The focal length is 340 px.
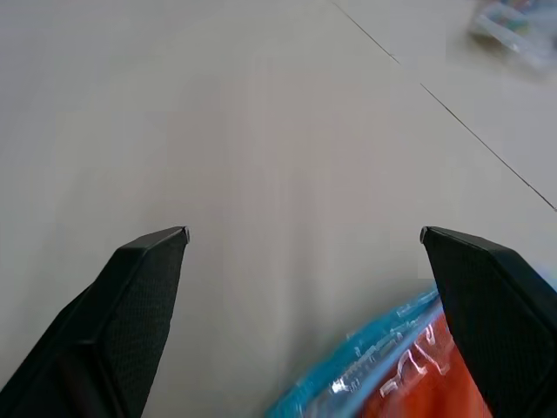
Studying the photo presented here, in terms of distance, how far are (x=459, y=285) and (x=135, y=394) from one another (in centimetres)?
7.5

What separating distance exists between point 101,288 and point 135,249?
0.012 meters

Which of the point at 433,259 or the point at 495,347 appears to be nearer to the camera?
the point at 495,347

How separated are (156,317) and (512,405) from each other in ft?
0.236

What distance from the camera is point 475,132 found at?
0.276m

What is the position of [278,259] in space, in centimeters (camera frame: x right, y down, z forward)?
(0.2, 2.9, 19.6)

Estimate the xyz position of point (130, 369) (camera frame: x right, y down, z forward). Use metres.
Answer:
(-0.027, 0.030, 0.063)

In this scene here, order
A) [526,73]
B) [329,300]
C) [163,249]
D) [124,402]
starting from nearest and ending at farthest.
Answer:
[124,402] → [163,249] → [329,300] → [526,73]

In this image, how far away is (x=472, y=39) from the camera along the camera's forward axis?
35.1 centimetres

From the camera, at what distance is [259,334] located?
0.169 m

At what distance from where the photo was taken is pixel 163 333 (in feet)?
0.262

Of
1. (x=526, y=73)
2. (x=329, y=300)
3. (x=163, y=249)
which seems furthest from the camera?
(x=526, y=73)

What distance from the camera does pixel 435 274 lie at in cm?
9.6

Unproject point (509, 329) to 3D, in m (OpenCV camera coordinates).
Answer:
(0.044, 0.023, 0.064)

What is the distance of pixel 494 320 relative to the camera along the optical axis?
68mm

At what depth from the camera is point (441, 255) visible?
0.092 meters

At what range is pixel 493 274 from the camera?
69mm

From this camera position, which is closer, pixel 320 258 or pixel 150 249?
pixel 150 249

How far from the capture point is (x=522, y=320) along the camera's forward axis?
0.200 ft

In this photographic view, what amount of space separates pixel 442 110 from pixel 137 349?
0.300m

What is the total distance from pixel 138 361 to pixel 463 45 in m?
0.401

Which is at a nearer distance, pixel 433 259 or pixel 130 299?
pixel 130 299
